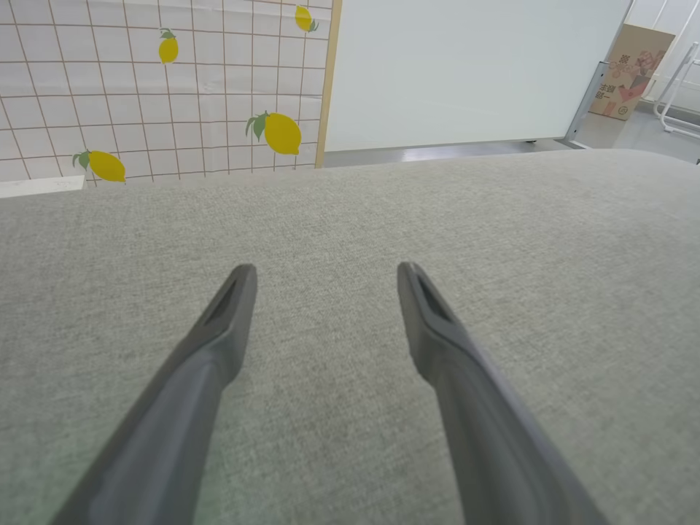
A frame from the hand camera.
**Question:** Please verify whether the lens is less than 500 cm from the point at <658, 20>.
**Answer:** Yes

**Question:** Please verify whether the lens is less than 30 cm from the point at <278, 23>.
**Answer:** No

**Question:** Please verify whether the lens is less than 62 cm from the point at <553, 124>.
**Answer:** No

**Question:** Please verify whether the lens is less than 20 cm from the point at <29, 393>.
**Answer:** Yes

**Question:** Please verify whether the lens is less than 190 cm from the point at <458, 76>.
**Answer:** Yes

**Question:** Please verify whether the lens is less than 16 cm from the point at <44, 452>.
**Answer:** Yes

